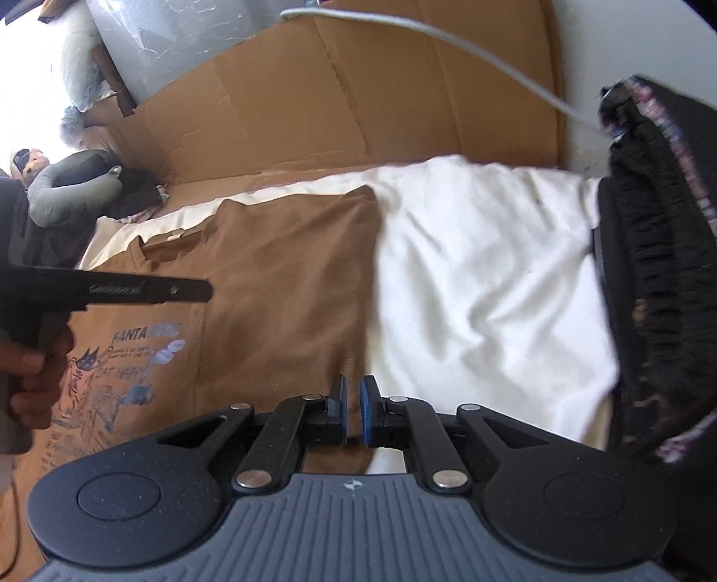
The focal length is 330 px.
<question>Is it the point at 469,381 or the point at 495,463 that's farther from the camera?</question>
<answer>the point at 469,381</answer>
<question>Tell me whether the point at 366,92 is closer to the camera than the point at 225,534.</question>
<answer>no</answer>
<question>If you stretched a string from the point at 495,463 straight to the point at 146,322, how long would it be?</question>
<answer>35.3 centimeters</answer>
<question>camera to the point at 146,322 distance pls</question>
<answer>30.5 centimeters</answer>
<question>From the viewpoint of this shot, is the point at 117,106 under 100 centimeters away?</question>
<answer>yes</answer>
<question>Is the gap between the camera and the point at 589,535 smaller than 1.5 centimeters?</question>
<answer>no</answer>
